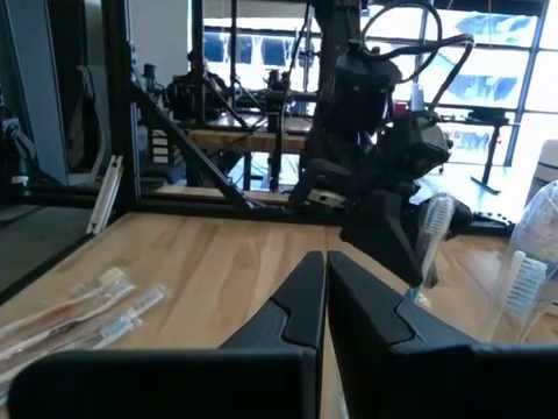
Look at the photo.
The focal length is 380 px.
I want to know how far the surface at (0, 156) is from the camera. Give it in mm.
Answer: I'd estimate 699 millimeters.
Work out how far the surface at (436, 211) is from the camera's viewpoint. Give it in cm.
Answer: About 28.7 centimeters.
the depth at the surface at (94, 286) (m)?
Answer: Roughly 0.453 meters from the viewpoint.
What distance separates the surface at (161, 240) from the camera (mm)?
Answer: 598 millimeters.
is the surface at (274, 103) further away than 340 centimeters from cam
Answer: No.
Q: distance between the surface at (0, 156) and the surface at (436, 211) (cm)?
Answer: My estimate is 75.4 centimeters.
